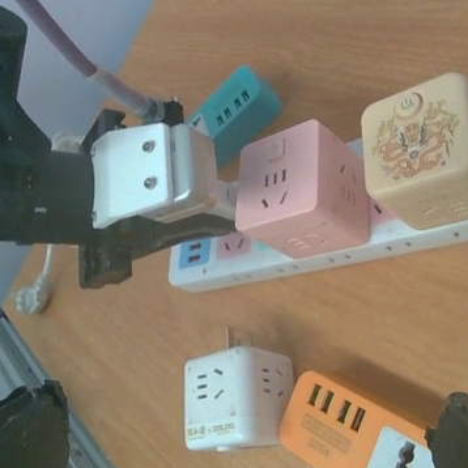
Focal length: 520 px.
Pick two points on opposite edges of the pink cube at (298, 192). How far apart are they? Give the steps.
Real span ≈ 8.1 cm
Edges: (287, 130), (311, 256)
Apparent span = √((311 - 287)² + (256 - 130)²) = 128 px
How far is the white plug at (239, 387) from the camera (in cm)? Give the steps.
Real span ≈ 5.9 cm
Edges: (239, 345), (239, 447)
Apparent span = 447 - 345 = 102 px
Depth = focal length · real span / apparent span = 520 · 5.9 / 102 = 30.1 cm
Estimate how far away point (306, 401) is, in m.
0.303
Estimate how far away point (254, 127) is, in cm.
45.0
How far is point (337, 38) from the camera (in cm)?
43.1
